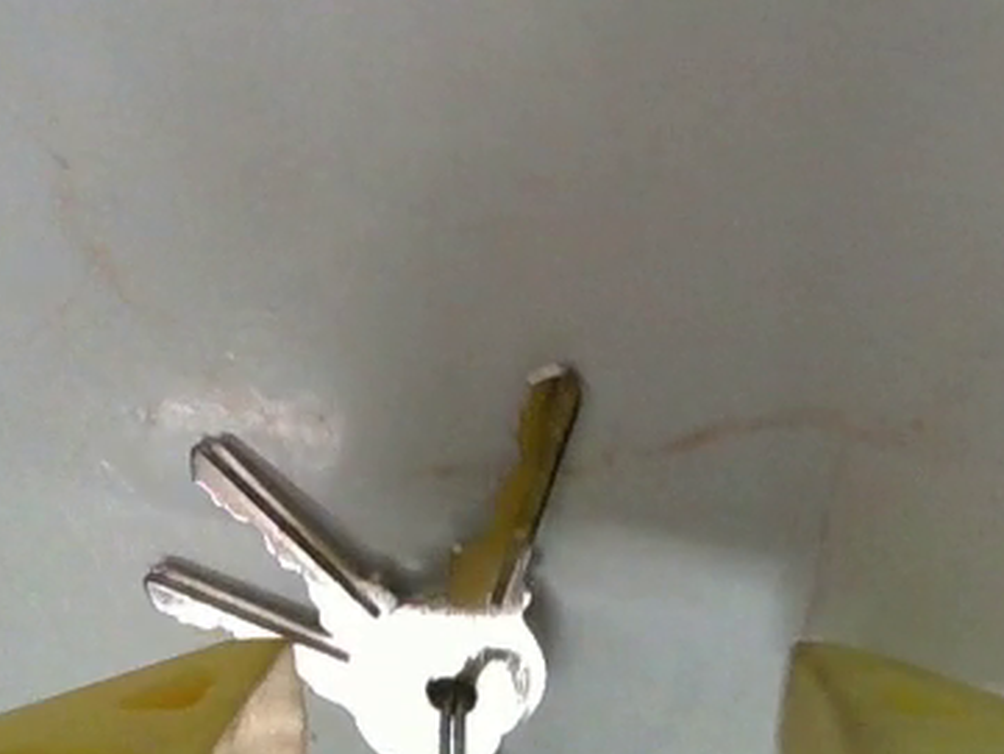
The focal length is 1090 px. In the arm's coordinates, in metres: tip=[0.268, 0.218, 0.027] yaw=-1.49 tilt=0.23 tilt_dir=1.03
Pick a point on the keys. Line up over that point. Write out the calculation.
Keys: pixel (401, 677)
Where the gripper would land: (566, 615)
Error right in the picture ≈ -0.017 m
Error up in the picture ≈ -0.009 m
Picture right, in the arm's axes = (cos(yaw), sin(yaw)) = (cos(-1.49), sin(-1.49)) = (0.081, -0.997)
Picture up, in the arm's axes = (-sin(yaw), cos(yaw)) = (0.997, 0.081)
Move = error right × picture right + error up × picture up = -0.017 × (0.081, -0.997) + (-0.009) × (0.997, 0.081) = (-0.010, 0.016) m
Goal = tip + move = (0.268, 0.218) + (-0.010, 0.016) = (0.258, 0.234) m
Distance to move = √((-0.010)² + 0.016²) = 0.019 m
Lined up to begin with (within 0.02 m)? 0.019 < 0.02, so yes
